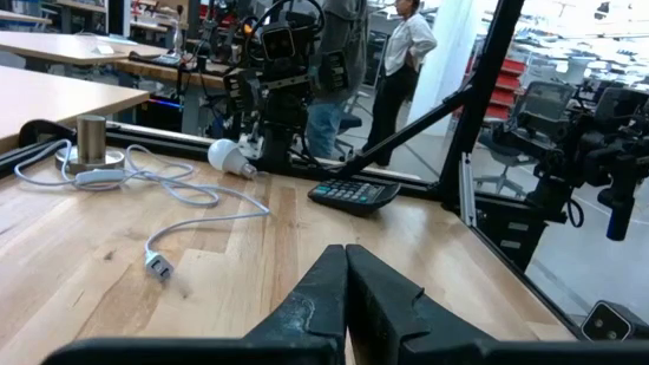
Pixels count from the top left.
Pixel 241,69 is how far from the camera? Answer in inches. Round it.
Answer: The depth is 23 in.
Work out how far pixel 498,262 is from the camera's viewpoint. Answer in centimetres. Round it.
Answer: It's 59 cm away.
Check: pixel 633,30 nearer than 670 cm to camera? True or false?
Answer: True
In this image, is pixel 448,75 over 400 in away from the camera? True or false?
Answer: False
